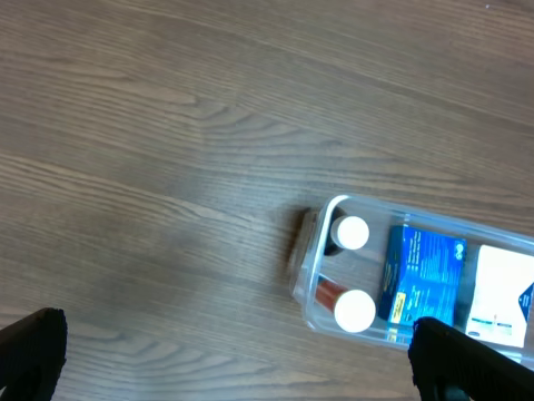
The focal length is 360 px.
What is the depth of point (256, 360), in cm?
41.8
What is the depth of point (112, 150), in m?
0.409
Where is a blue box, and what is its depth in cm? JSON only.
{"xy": [425, 252], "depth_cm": 41.4}
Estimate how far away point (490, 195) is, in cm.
46.9
